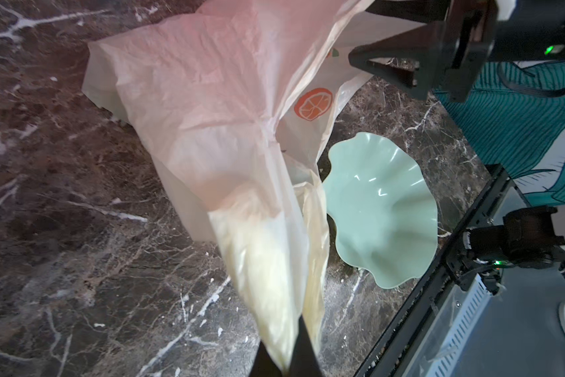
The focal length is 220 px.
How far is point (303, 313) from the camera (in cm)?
8.6
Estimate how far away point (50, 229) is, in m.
0.242
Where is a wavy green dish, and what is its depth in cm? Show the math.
Position in the image: (380, 201)
Endpoints: (334, 220), (432, 196)
Apparent size = √((432 - 334)² + (220 - 196)²) = 101 px
Physical size ≈ 18.0 cm
Distance = focal length · physical size / apparent size = 220 · 18.0 / 101 = 39.2 cm
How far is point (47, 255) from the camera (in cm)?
23.5
